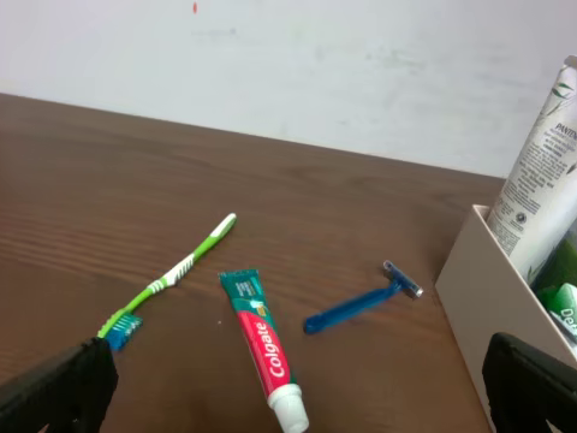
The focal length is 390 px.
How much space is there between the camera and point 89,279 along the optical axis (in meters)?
0.320

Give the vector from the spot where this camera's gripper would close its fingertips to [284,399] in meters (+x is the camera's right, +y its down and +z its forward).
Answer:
(-0.002, 0.077, 0.140)

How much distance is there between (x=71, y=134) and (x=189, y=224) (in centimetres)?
26.6

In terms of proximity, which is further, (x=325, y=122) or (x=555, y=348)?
(x=325, y=122)

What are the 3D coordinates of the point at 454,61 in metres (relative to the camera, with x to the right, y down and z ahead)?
(0.221, -0.205, 0.516)

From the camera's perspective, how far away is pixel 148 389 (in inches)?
9.80

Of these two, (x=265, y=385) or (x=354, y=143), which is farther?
(x=354, y=143)

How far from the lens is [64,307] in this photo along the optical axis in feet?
0.959

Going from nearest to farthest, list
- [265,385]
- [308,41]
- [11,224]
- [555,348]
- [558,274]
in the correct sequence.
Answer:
[555,348] < [265,385] < [558,274] < [11,224] < [308,41]

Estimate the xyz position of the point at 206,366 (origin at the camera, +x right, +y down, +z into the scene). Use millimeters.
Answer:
(-57, 103, 268)

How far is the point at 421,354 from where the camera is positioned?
0.301m

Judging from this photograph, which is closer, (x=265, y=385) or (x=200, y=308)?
(x=265, y=385)

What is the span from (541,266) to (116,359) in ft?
1.014

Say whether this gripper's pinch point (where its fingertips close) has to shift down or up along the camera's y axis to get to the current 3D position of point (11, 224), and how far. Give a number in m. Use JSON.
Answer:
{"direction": "up", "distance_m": 0.027}

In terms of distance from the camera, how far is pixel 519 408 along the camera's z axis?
0.268ft

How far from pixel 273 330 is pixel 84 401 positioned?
0.667 feet

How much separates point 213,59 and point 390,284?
0.395 meters

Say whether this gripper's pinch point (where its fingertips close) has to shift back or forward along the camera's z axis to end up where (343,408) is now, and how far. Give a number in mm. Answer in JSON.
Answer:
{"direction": "forward", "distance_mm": 160}

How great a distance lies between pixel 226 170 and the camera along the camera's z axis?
0.504 metres

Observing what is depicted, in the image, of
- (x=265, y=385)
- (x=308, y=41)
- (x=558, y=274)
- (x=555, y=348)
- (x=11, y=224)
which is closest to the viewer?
(x=555, y=348)

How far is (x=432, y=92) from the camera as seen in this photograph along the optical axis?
1.775 ft

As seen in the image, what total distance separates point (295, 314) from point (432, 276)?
0.152 meters

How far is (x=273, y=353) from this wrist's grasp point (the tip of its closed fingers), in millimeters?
174

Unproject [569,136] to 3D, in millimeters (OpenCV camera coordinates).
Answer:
(182, -52, 250)

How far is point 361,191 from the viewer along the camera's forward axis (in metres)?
0.506

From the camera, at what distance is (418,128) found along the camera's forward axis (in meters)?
0.573

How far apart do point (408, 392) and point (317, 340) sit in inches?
2.86
